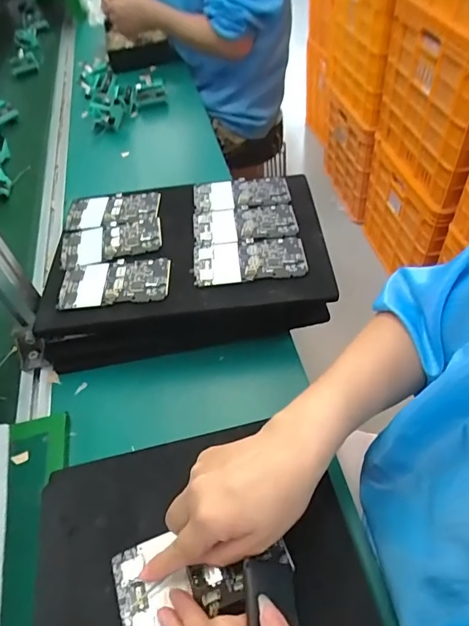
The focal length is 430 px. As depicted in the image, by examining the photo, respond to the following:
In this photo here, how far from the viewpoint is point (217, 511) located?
0.284m

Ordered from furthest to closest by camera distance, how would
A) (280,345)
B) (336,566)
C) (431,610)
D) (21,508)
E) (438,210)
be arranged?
(438,210), (280,345), (21,508), (336,566), (431,610)

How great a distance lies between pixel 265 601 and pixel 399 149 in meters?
1.153

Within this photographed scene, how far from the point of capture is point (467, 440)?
281 mm

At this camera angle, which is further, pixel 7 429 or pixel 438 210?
pixel 438 210

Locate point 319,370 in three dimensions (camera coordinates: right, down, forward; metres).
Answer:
(0.460, 0.313, 2.338)

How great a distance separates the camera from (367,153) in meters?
1.398

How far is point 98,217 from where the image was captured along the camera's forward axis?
583mm

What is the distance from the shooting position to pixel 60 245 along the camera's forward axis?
1.823 feet

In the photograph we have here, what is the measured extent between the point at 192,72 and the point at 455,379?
0.907 metres

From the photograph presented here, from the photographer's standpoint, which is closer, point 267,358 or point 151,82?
point 267,358

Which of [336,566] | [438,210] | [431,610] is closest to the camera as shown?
[431,610]

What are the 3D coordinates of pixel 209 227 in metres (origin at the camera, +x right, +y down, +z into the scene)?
(-0.031, -0.108, 0.542)

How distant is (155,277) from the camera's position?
500 millimetres

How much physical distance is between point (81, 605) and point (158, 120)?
809 mm

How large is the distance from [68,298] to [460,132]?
865 millimetres

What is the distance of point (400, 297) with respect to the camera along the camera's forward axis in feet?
1.312

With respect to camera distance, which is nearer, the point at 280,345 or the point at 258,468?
the point at 258,468

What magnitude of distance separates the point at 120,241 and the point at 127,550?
13.84 inches

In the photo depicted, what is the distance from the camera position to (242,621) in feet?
0.878

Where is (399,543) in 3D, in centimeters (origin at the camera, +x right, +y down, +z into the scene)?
(12.5, 17.5, 32.6)

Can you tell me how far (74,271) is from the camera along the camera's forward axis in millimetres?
520

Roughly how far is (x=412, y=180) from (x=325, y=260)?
0.802m
